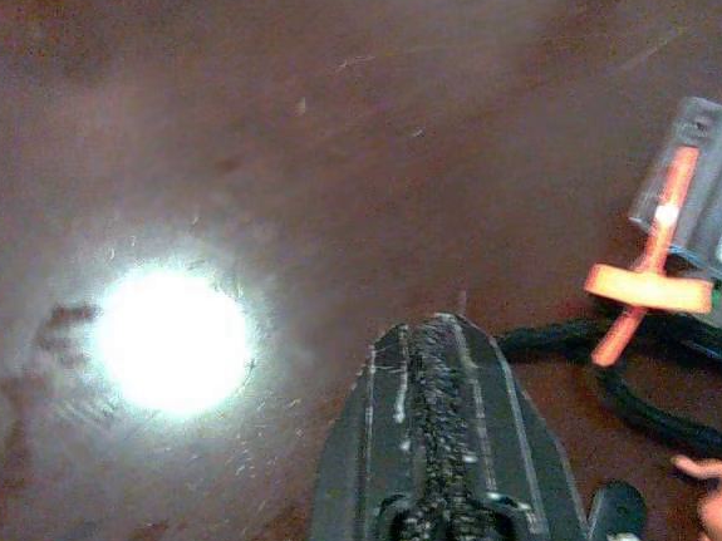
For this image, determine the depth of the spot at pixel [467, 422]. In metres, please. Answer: That's 0.073 metres.
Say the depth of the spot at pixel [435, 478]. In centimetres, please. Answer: Roughly 6.9 centimetres from the viewpoint.
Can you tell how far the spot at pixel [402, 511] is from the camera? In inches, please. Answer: Somewhere near 2.5 inches.
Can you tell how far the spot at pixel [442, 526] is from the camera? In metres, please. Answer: It's roughly 0.064 metres from the lens.
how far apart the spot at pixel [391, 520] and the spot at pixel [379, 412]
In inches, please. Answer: Around 0.8 inches, point to point.
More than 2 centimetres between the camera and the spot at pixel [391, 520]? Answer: yes
